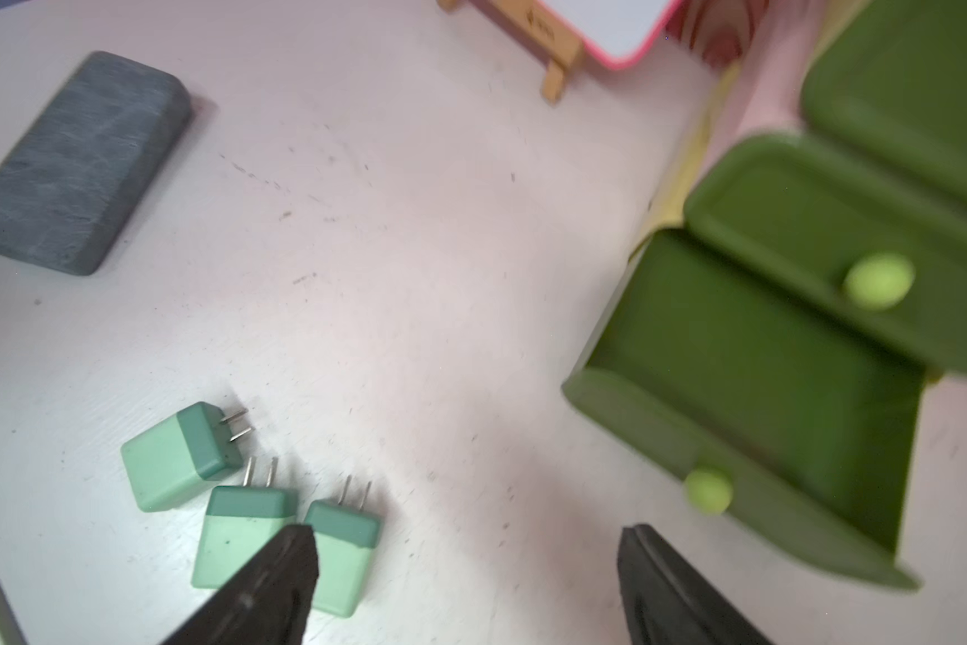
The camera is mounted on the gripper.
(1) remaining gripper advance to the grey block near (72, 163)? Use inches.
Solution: Around 9 in.
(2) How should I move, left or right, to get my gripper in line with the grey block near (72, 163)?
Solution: Left.
